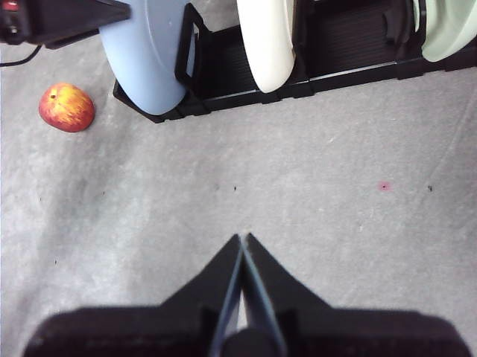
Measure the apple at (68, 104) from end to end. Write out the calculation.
Actual size ≈ 7.0 cm
Opposite edges: (57, 128), (77, 87)
Apparent size = √((77 − 57)² + (128 − 87)²) = 46 px
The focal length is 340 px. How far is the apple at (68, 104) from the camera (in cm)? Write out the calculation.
Depth = focal length × actual size ÷ apparent size = 340 × 7.0 ÷ 46 = 51.7 cm
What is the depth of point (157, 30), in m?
0.348
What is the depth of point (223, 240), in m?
0.384
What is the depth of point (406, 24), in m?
0.334
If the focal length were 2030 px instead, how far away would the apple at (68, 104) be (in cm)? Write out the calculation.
Depth = focal length × actual size ÷ apparent size = 2030 × 7.0 ÷ 46 = 308.9 cm
